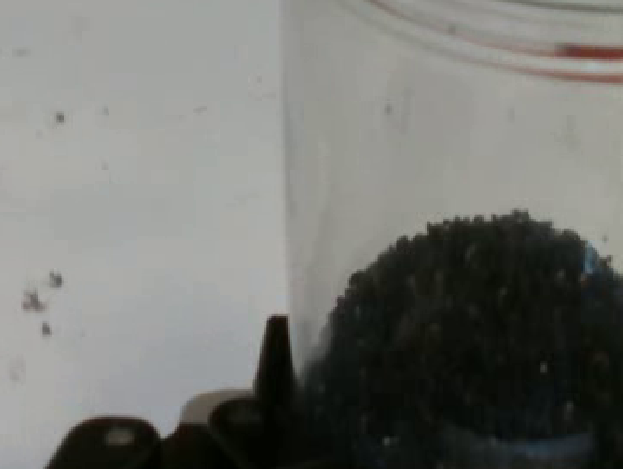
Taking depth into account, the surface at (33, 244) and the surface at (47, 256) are 0.8cm apart.
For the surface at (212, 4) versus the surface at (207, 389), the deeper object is the surface at (212, 4).
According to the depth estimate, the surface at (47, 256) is 33.6cm from the camera.
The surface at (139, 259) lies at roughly 33.7cm from the camera.
